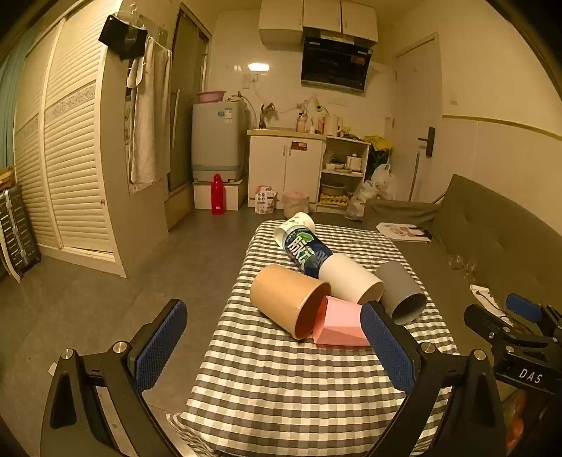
The spot at (x=174, y=189) vs the spot at (x=235, y=395), which is nearer the lens? Use a full sentence.
Between the spot at (x=235, y=395) and the spot at (x=174, y=189), the nearer to the camera turns out to be the spot at (x=235, y=395).

Please give distance of the spot at (x=309, y=285) from the spot at (x=335, y=126). Use a full sentence.
Measured point to point, the spot at (x=309, y=285) and the spot at (x=335, y=126) are 2168 mm apart.

I want to know how far the spot at (x=155, y=397) is from the camera. Tell me briefly.
The depth at the spot at (x=155, y=397) is 541 mm.

Along the viewing direction, how far away is the spot at (x=309, y=285)? Tell me briefly.
The depth at the spot at (x=309, y=285) is 259 mm.

